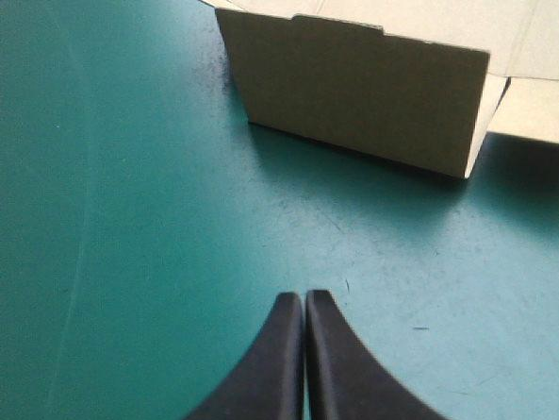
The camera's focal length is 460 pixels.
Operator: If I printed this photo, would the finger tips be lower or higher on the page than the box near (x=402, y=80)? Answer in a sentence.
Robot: In the photo, the finger tips appear lower than the box near (x=402, y=80).
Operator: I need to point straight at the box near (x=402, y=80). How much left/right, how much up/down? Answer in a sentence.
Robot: The gripper is lined up with the box once it moves 6.2 cm right and 4.2 cm up.
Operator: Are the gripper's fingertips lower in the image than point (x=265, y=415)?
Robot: No.
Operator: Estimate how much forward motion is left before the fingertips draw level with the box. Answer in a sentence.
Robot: The approach-axis offset between the TCP and the box is 18.1 cm.
